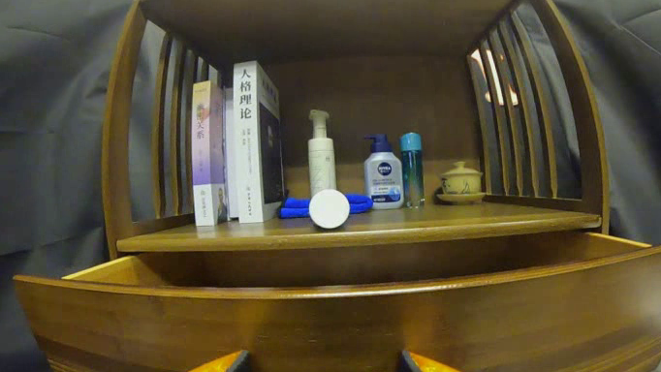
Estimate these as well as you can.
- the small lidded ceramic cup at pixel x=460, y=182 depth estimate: 49.4 centimeters
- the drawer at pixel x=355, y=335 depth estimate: 13.3 centimeters
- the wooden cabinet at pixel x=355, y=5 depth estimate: 42.2 centimeters
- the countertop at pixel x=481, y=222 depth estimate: 27.5 centimeters
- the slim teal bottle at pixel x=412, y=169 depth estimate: 50.4 centimeters
